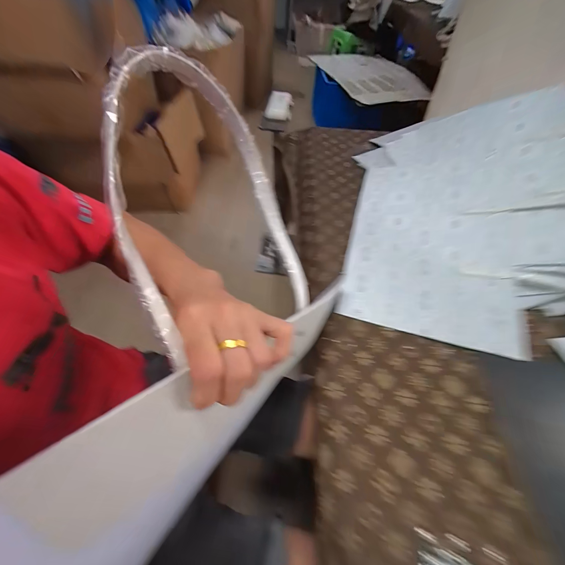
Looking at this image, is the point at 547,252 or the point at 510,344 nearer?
the point at 510,344

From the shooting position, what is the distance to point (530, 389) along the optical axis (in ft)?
1.140

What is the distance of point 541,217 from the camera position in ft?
1.453

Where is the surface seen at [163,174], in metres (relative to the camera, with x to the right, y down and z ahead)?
(-0.671, -0.606, 1.469)

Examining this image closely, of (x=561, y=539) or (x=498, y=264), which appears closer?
(x=561, y=539)

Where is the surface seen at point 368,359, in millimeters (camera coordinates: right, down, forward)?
(121, 109, 368)

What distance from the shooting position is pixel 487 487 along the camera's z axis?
11.35 inches

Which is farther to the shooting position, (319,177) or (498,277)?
(319,177)

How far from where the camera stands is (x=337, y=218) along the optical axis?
544mm

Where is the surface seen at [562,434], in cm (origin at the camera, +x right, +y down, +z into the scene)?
(34.5, 18.7, 32.1)

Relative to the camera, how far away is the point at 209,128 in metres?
1.589

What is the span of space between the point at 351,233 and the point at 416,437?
352mm

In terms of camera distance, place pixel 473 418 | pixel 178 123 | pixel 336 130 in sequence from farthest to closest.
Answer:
pixel 178 123 → pixel 336 130 → pixel 473 418

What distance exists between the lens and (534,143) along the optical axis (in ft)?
1.651

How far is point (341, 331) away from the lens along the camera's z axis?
392 millimetres

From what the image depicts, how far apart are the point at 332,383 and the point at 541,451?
0.252 metres

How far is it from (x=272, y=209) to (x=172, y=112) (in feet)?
5.537

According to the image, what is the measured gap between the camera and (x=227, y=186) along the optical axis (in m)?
1.926

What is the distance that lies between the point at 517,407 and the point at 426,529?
19.1 centimetres

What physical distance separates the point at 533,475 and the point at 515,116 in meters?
0.648

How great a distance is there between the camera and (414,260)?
0.476 meters

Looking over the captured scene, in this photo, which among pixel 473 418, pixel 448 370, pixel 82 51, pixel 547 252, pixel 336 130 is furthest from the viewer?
pixel 82 51

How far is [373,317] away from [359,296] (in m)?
0.041
